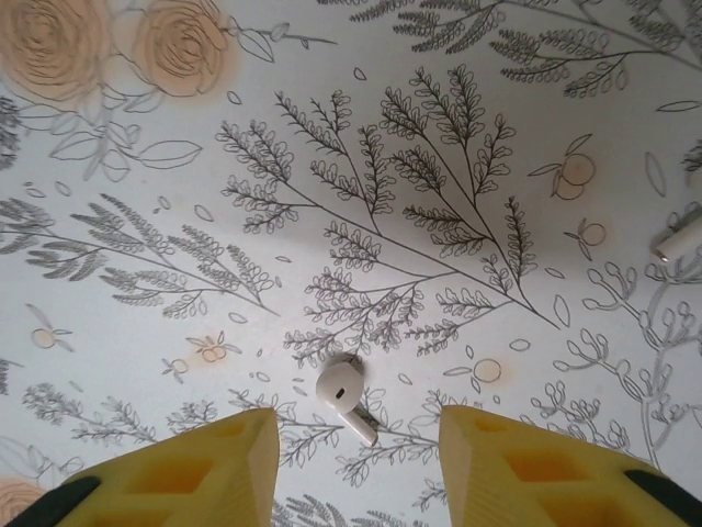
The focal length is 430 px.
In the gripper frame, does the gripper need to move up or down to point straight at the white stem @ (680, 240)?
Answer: up
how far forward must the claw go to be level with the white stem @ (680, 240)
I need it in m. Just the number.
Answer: 0.047
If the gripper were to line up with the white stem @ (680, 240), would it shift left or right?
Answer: right
